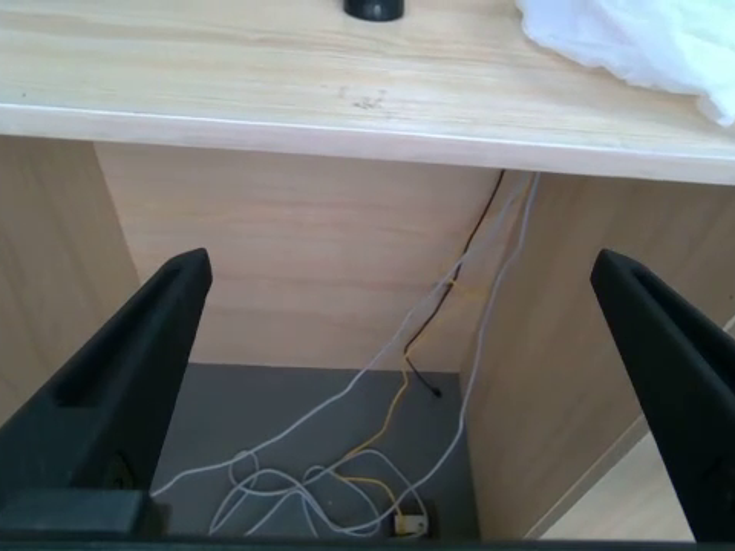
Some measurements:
> Give me the range from the camera to the spot at (359, 42). Measure in mm. Format: JSON
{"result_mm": 365}
> What's the distance to the spot at (489, 469) from the camera position? Measure in mm. Format: JSON
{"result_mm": 1020}
> Would you say the spot at (700, 127) sits under 500 millimetres away from the camera? Format: JSON
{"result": true}
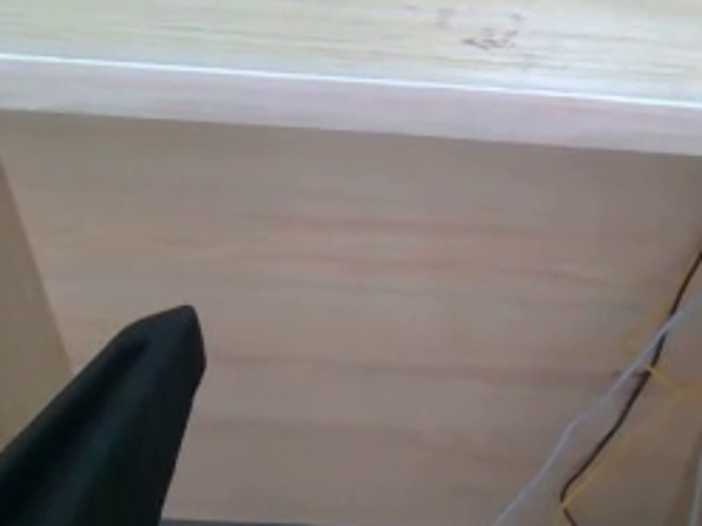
> Give me the range from the camera to the spot at (646, 524). Measure in mm. Format: JSON
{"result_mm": 1177}
> What's the distance to the spot at (692, 513) from the camera position? Measure in mm. Format: JSON
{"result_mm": 1068}
> Would you say the spot at (406, 377) sits under 500 millimetres away from the camera? Format: JSON
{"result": false}
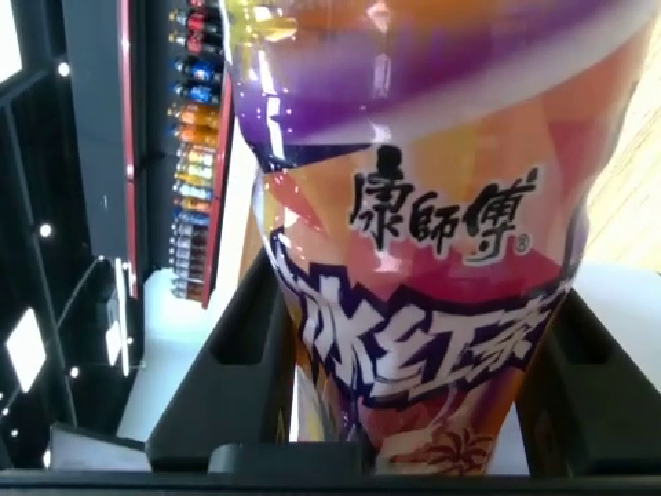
> Give me the range from the camera to the spot at (26, 338). Measure in mm. Format: JSON
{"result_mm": 3309}
> What's the distance to the spot at (614, 259) from the camera position? Measure in mm. Format: JSON
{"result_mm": 193}
> Would you say the spot at (653, 126) sits under 80 millimetres away from the camera? Format: JSON
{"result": false}
